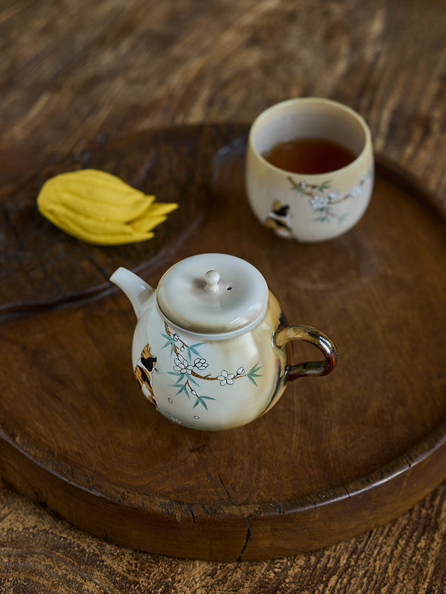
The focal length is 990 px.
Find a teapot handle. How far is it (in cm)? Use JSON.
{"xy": [313, 340], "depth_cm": 52.2}
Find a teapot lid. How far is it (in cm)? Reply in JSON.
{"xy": [212, 294], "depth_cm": 51.1}
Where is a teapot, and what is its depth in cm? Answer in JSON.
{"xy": [215, 342], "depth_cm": 51.1}
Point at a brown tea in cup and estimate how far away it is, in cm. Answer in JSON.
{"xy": [309, 155], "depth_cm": 67.2}
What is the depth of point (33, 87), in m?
0.848
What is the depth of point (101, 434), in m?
0.567
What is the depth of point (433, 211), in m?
0.691
